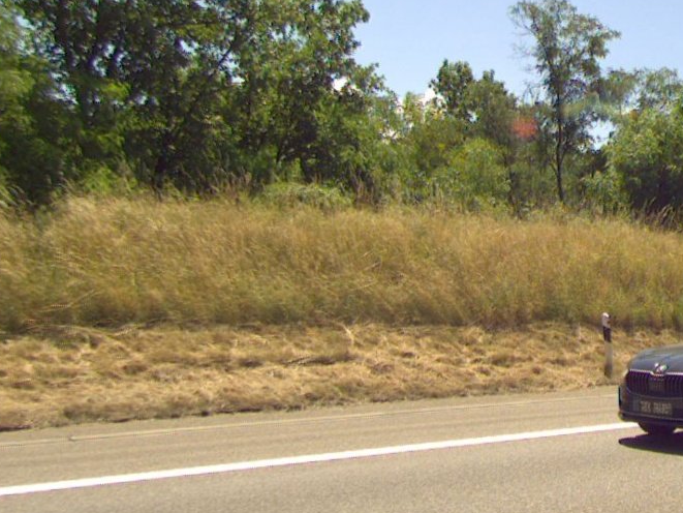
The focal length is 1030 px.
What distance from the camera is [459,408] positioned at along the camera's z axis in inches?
538

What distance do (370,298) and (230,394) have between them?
4093mm

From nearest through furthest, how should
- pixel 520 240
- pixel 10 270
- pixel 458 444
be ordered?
pixel 458 444 → pixel 10 270 → pixel 520 240

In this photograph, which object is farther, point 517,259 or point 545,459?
point 517,259

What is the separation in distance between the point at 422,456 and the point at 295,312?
7.01m

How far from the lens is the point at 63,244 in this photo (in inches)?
616

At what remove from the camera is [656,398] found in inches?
408

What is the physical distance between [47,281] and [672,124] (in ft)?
57.6

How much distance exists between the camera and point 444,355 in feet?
53.8

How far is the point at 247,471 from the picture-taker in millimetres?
8970

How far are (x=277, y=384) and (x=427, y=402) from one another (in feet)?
6.76

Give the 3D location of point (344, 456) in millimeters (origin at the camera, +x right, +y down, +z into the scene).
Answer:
(47, 1792, 9626)

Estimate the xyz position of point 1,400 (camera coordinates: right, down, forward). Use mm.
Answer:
(-3815, 1603, 12540)

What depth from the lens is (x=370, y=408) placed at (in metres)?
13.7

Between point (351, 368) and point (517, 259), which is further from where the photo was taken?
point (517, 259)

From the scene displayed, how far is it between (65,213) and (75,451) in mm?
6613

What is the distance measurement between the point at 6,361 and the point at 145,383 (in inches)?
63.8

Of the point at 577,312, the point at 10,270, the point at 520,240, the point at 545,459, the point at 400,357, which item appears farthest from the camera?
the point at 520,240

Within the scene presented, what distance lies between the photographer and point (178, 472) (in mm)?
8895

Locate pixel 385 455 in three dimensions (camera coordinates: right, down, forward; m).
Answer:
(0.43, 1.78, 9.58)

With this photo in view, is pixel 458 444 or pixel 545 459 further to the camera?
pixel 458 444

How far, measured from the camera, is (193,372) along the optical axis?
550 inches

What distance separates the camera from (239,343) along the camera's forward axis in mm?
15006
